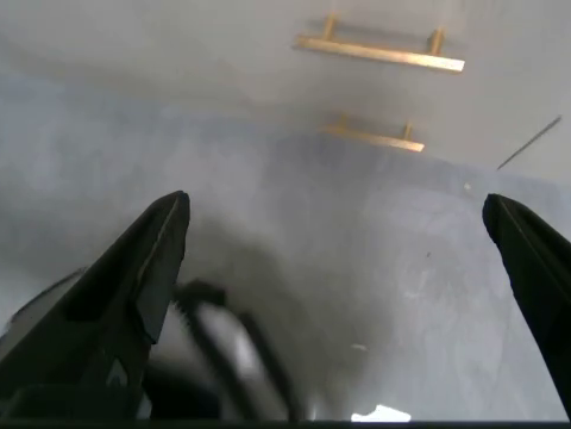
Tell me how far it is between the floor at (349,263) and point (294,167).
[A] 22 centimeters
[B] 6 centimeters
[C] 11 centimeters
[A]
How long would a straight line from point (151,29) to point (333,178) be?
[A] 43 centimeters
[B] 9 centimeters
[C] 20 centimeters
[A]
What is the distance between the camera and the floor at (349,263)?
[A] 72 centimeters
[B] 135 centimeters
[A]
Point (240,192) or point (151,29): which one is farther away from the camera?
[A] point (240,192)
[B] point (151,29)
[A]
Quick one: depth of point (284,263)?
[A] 142 centimeters
[B] 270 centimeters
[C] 75 centimeters
[D] 39 centimeters
[C]
Point (284,263) is how far from point (240,192)?
[A] 8 centimeters
[B] 17 centimeters
[C] 37 centimeters
[B]
Is the separation between point (230,143) and the camera under 200 centimeters?
[A] Yes
[B] No
[A]
